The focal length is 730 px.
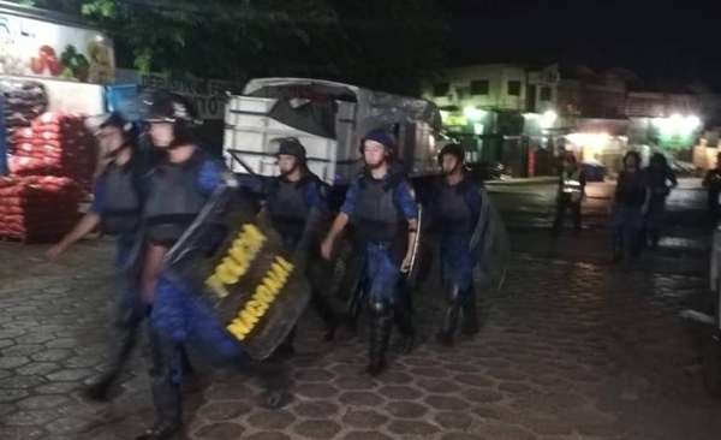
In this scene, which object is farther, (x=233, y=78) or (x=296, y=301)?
(x=233, y=78)

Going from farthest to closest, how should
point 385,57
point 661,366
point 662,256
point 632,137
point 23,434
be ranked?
point 632,137 > point 385,57 > point 662,256 > point 661,366 > point 23,434

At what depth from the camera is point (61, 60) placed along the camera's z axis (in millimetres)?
12898

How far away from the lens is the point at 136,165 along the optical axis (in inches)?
191

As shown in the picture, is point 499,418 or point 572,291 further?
point 572,291

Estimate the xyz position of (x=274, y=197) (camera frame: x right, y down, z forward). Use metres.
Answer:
(-0.70, -0.18, 5.92)

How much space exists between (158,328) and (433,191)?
10.4 feet

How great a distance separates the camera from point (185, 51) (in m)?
14.4

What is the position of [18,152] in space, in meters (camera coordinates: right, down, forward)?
(-5.64, -1.12, 11.99)

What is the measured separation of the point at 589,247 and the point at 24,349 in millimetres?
10163

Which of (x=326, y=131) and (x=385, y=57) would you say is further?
(x=385, y=57)

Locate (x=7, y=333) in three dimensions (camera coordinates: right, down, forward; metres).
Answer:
(-3.00, 0.97, 6.18)

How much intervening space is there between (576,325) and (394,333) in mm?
1960

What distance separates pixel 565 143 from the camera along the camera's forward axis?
43.8m

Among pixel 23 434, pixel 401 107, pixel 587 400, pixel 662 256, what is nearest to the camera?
pixel 23 434

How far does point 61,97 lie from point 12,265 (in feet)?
15.9

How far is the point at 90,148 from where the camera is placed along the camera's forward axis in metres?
12.5

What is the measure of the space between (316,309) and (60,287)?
11.0ft

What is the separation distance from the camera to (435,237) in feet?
23.7

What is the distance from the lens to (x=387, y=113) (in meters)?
14.9

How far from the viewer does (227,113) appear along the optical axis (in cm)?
1323

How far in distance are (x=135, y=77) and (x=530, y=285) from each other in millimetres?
9217

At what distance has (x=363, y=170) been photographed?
17.6 feet
